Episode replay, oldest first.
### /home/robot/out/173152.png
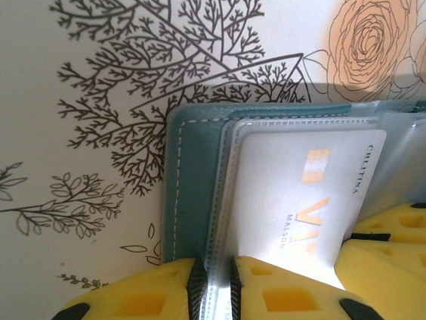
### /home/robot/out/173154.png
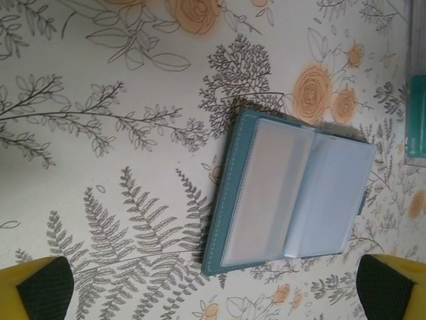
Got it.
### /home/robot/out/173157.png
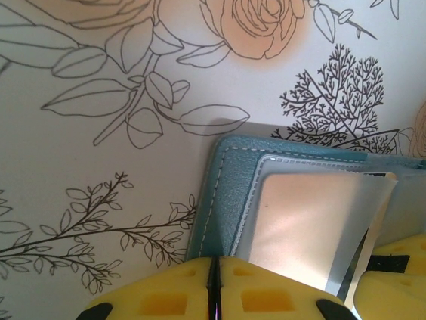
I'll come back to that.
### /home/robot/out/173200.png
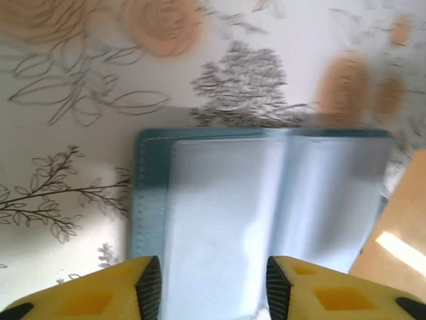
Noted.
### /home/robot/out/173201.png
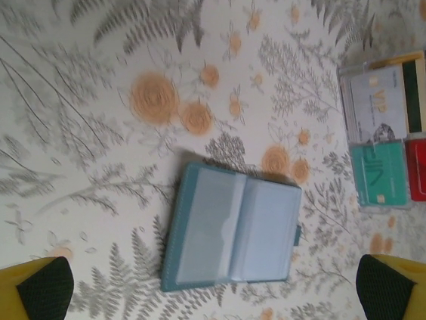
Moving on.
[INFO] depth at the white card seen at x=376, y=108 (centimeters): 35.6
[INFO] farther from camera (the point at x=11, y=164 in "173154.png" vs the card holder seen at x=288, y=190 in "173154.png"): card holder seen at x=288, y=190 in "173154.png"
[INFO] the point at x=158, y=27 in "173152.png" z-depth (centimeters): 6.2
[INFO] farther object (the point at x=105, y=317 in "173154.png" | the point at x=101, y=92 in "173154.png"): point at x=105, y=317 in "173154.png"
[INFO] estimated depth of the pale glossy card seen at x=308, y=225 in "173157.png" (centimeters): 10.3
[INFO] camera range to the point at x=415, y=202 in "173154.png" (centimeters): 36.3
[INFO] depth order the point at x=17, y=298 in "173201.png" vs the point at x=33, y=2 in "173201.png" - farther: point at x=33, y=2 in "173201.png"
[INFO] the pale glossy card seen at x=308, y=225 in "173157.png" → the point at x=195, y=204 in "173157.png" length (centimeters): 4.4
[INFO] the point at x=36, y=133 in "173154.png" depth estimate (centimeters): 11.9
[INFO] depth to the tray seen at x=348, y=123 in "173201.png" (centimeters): 37.6
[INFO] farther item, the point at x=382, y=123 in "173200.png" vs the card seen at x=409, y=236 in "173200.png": point at x=382, y=123 in "173200.png"
